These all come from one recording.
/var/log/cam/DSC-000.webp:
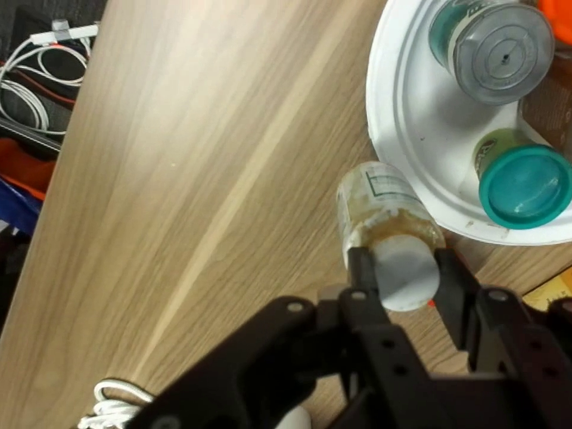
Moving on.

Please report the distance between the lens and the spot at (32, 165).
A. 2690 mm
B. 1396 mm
B
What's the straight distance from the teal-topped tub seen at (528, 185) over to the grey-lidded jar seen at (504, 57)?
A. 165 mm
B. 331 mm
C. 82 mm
C
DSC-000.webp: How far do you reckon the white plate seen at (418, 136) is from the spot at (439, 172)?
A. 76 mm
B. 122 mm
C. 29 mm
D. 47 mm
C
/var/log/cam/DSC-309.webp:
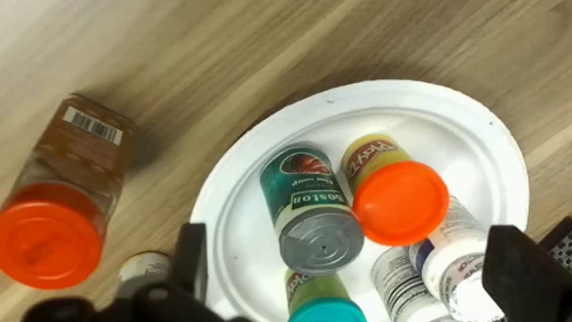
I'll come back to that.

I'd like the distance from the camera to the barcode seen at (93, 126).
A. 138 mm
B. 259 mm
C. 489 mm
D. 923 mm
B
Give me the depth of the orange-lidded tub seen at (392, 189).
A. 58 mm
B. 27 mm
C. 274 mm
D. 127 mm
C
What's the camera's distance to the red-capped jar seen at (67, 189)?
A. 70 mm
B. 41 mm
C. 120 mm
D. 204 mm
D
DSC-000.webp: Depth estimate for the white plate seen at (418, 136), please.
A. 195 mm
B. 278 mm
B
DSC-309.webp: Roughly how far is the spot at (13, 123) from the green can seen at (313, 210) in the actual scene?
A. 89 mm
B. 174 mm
B
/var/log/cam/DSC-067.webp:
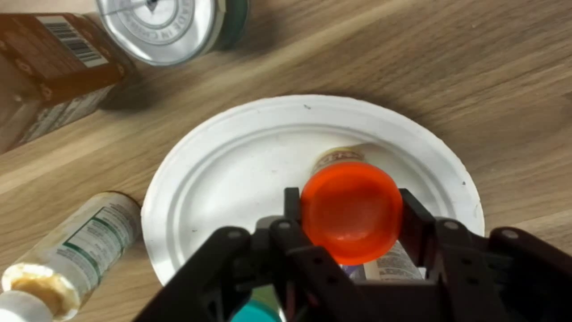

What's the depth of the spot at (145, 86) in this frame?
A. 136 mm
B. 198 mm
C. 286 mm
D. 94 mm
B
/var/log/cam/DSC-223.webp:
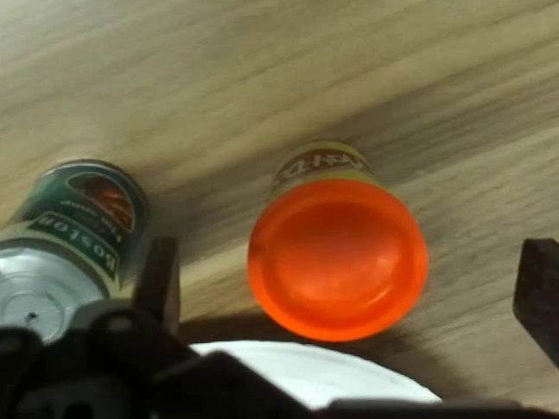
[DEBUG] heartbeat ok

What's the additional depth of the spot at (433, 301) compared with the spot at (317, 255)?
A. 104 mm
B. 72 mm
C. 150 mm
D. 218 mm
B
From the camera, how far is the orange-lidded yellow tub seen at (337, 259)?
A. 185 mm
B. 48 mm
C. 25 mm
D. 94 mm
A
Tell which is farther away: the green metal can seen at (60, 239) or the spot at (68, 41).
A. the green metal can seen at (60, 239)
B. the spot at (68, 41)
B
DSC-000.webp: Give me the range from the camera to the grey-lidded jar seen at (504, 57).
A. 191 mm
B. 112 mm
A
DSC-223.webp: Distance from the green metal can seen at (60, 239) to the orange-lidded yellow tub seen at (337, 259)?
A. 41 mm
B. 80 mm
B
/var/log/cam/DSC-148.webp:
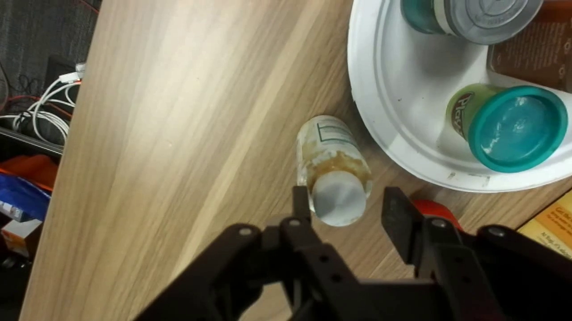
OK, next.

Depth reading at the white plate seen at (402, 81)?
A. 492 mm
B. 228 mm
B
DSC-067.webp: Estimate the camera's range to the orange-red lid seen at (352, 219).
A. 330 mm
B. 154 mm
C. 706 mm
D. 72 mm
B
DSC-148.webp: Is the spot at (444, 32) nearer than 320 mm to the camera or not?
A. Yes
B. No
A
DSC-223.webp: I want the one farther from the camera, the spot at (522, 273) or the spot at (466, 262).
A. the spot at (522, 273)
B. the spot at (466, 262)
B
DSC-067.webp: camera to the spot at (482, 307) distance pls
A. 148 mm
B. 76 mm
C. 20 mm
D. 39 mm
B
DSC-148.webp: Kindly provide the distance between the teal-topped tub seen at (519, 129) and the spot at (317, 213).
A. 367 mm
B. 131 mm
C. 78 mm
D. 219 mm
B
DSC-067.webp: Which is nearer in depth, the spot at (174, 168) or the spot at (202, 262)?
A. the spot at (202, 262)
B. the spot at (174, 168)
A
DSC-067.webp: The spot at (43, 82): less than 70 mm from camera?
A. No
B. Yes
A
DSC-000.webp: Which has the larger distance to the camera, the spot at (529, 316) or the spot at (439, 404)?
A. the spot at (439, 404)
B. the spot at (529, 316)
B
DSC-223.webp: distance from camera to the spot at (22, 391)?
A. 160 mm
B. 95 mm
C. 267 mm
B
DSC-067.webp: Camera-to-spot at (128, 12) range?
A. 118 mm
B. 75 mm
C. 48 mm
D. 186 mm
A
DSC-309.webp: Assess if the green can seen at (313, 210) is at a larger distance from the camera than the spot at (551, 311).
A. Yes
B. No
A
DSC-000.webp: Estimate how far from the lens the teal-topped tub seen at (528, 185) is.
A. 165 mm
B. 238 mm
B
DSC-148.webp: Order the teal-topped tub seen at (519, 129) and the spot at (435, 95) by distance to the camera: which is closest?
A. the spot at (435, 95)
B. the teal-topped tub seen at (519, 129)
B
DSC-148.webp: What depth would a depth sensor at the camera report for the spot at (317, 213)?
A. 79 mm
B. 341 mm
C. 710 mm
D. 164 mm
D
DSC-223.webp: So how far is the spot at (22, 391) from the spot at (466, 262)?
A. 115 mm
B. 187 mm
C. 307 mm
B
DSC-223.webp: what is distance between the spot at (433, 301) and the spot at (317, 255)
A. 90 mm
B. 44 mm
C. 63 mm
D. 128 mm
A
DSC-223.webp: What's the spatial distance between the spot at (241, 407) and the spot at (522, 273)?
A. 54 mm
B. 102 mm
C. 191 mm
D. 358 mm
B
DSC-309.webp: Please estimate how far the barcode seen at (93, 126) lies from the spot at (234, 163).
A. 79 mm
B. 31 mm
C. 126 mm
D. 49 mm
A
